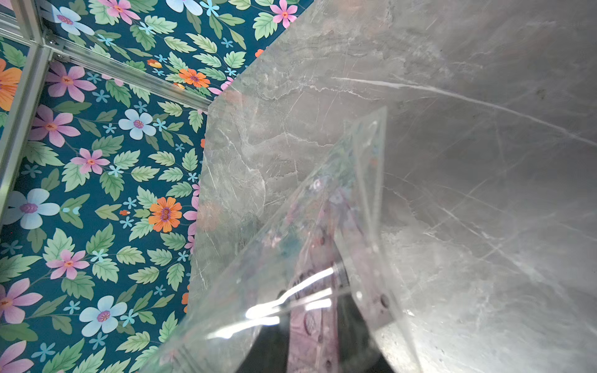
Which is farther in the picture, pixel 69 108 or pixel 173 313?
pixel 173 313

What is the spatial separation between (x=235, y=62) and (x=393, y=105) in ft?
1.686

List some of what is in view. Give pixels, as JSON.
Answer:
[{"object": "ruler", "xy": [311, 316]}]

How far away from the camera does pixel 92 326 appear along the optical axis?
54.1 cm

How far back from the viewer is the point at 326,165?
31.5 cm

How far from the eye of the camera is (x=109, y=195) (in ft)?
1.943

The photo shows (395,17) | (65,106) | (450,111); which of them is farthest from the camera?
(65,106)

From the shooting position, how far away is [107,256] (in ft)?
1.889

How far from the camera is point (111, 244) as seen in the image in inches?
22.96

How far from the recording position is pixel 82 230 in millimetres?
547

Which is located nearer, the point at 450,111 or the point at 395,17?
the point at 450,111

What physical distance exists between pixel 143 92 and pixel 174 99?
0.085 m

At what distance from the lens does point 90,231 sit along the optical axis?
0.557 m

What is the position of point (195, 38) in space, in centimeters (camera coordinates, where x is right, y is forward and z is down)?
(-28.2, 52.2, -33.5)

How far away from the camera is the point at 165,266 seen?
66.6 centimetres

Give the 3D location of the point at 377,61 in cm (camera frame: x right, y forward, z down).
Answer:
(9.3, 27.9, -15.0)

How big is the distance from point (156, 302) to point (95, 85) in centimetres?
62.1

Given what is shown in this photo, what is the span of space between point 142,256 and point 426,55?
82.2cm
